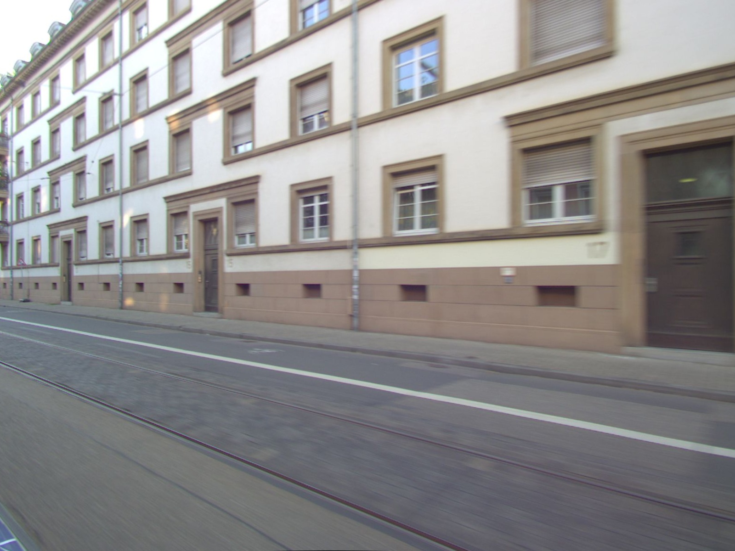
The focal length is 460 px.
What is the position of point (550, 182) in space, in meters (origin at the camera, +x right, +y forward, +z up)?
(3.73, 9.72, 1.86)

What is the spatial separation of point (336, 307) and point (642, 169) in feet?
25.4

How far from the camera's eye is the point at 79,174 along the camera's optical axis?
24.4 metres

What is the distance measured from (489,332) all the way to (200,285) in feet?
37.8

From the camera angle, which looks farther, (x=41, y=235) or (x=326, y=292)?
(x=41, y=235)

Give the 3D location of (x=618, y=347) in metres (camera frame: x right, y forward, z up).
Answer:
(4.57, 8.78, -1.28)

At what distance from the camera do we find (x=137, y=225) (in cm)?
2049

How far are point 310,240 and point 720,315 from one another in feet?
31.7

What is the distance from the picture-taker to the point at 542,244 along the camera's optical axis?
31.6 ft

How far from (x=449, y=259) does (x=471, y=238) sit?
733mm

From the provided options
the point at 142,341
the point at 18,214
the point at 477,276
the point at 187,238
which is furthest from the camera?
the point at 18,214

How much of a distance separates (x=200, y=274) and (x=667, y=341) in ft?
48.1

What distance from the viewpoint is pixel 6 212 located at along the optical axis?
32.6 m

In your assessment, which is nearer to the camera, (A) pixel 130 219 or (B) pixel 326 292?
(B) pixel 326 292

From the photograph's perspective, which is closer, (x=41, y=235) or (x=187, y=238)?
(x=187, y=238)

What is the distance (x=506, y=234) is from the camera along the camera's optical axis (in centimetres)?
998

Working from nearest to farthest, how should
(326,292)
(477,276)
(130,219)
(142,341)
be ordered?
(477,276)
(142,341)
(326,292)
(130,219)

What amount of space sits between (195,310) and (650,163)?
1485 cm

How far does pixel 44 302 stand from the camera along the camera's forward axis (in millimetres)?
27546

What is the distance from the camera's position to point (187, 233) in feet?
57.8

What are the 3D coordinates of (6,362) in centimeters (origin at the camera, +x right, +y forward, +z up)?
(-686, 823, -160)

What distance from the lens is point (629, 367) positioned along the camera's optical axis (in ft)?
25.5

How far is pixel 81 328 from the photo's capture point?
48.4ft
